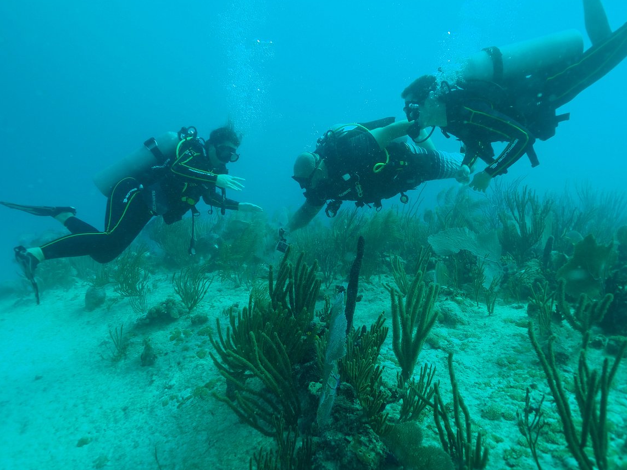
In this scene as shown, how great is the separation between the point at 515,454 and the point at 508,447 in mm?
52

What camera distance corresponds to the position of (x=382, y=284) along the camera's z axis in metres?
4.43

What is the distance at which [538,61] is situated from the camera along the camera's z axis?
3956 mm

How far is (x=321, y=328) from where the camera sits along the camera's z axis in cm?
266

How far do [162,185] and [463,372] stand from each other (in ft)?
17.1

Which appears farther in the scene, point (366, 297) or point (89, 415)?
point (366, 297)

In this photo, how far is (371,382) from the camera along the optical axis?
6.64 ft

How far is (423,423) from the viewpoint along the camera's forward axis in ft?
6.76

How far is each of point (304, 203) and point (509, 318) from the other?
3480 millimetres

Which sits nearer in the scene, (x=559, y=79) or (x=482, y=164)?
(x=559, y=79)

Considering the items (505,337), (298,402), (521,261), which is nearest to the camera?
(298,402)

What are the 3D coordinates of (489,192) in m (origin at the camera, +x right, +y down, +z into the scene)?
(19.02, -4.60, 31.46)

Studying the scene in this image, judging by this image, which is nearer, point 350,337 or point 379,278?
point 350,337

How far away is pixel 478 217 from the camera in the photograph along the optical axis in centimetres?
848

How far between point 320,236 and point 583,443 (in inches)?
215

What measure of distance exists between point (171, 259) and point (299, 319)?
18.3 feet

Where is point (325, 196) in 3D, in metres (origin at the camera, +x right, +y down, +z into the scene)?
(0.20, -0.62, 4.77)

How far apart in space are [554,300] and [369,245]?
2787 mm

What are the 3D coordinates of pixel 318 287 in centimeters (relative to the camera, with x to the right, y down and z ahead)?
(5, 48, 271)

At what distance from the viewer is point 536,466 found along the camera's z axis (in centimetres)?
162

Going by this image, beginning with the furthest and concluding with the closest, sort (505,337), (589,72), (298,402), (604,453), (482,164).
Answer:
(482,164)
(589,72)
(505,337)
(298,402)
(604,453)

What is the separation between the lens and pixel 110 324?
192 inches

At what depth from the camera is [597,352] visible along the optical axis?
248cm
